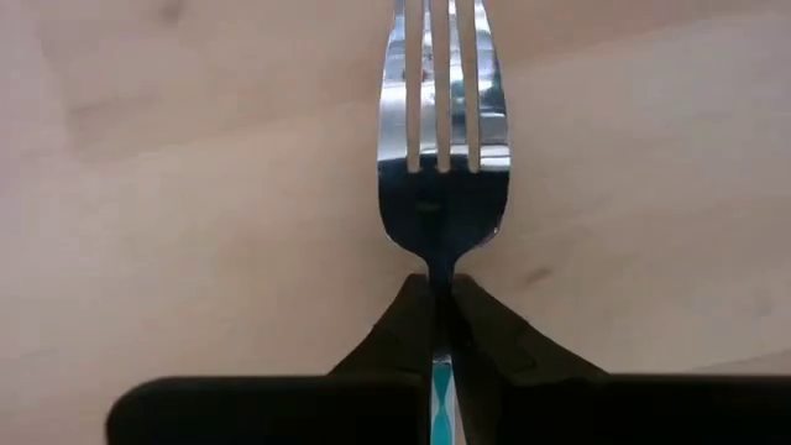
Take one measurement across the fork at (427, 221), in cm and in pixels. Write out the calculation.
Actual span ≈ 2.9 cm
Opposite edges: (383, 221), (499, 221)
Span in the image = 499 − 383 = 116 px
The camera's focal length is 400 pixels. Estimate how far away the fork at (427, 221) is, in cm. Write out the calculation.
Depth = focal length × actual span ÷ span in the image = 400 × 2.9 ÷ 116 = 10.0 cm
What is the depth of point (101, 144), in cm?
10.4
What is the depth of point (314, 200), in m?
0.108
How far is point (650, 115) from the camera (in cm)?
10.8
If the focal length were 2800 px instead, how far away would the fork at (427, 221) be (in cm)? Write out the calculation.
Depth = focal length × actual span ÷ span in the image = 2800 × 2.9 ÷ 116 = 70.0 cm
